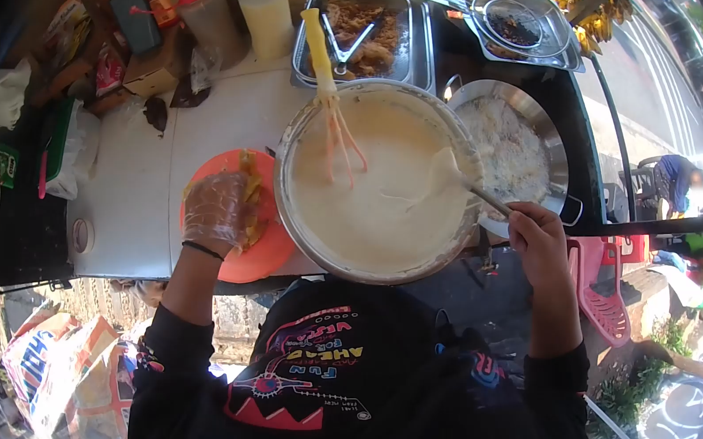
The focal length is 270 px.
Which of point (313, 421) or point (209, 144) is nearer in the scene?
point (313, 421)

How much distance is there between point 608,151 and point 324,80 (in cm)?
321.9

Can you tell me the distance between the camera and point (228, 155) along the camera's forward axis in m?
0.424

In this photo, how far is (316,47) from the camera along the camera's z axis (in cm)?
30.6

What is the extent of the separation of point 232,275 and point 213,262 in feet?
0.343

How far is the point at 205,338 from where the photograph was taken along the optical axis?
32.4 cm

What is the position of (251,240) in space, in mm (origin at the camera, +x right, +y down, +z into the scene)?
(-169, 35, 436)

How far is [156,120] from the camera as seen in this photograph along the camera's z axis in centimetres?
44.4

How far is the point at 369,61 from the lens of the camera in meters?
0.469

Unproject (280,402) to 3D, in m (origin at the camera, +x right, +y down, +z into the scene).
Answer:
(-0.061, 0.152, 0.183)

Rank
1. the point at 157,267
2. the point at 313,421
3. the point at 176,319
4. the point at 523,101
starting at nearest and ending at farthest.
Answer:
the point at 313,421 < the point at 176,319 < the point at 157,267 < the point at 523,101

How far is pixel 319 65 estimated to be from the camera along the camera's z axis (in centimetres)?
31.7

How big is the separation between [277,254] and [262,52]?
39.5 cm

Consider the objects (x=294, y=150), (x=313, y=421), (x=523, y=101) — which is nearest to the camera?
(x=313, y=421)

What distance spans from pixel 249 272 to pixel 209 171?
0.609 ft

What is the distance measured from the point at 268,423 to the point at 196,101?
53.9 cm

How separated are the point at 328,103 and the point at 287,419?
1.195ft

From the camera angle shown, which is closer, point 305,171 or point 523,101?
point 305,171

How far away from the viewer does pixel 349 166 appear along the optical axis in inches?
15.29

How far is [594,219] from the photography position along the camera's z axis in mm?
565

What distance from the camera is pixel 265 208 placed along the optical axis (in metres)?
0.454

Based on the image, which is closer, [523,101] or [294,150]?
[294,150]

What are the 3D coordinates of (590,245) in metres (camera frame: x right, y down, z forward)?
(1.437, 0.146, 1.153)
